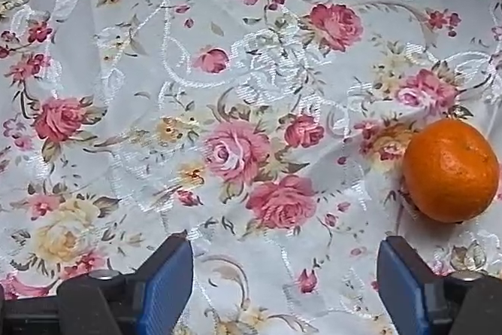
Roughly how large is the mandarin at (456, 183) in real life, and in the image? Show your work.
True size ≈ 4.2 cm
Edge pixels: (427, 125), (473, 216)
Size in the image = √((473 − 427)² + (216 − 125)²) = 102 px
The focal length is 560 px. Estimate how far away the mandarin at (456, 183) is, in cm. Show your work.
Depth = focal length × true size / size in the image = 560 × 4.2 / 102 = 23.1 cm
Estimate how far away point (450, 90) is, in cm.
26.0
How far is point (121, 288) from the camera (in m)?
0.105
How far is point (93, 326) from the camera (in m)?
0.082
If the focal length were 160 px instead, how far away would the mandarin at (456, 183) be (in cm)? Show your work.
Depth = focal length × true size / size in the image = 160 × 4.2 / 102 = 6.6 cm
